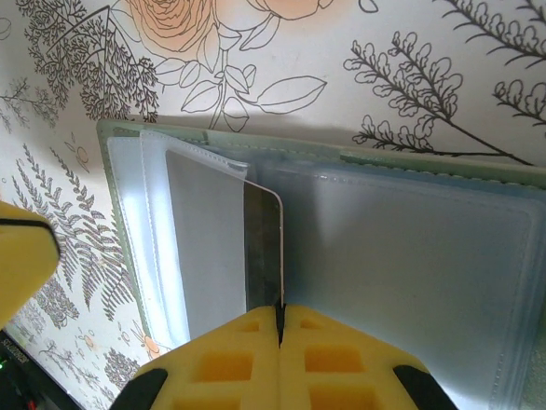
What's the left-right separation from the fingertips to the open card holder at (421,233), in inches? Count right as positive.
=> +1.2
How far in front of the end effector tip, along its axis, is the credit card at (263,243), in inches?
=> 0.5
